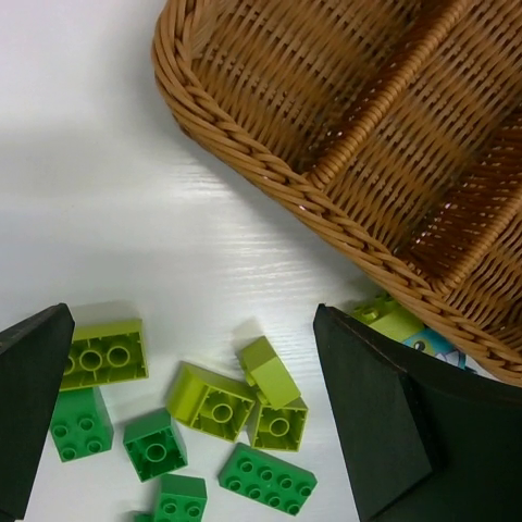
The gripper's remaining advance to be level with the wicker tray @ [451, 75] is 0.16 m.
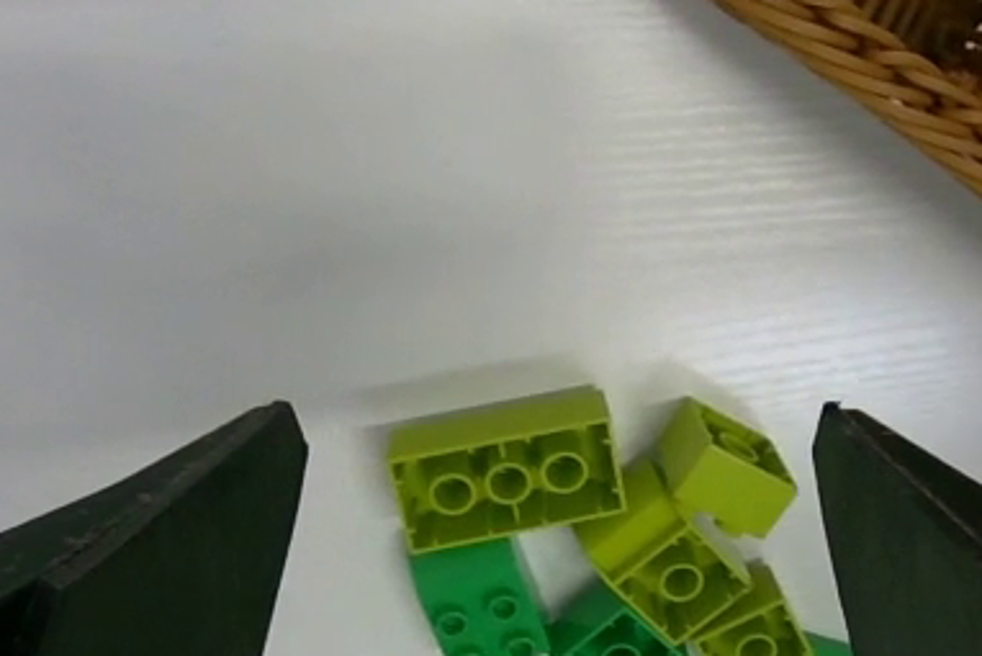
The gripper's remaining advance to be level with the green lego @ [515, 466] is 0.06 m.
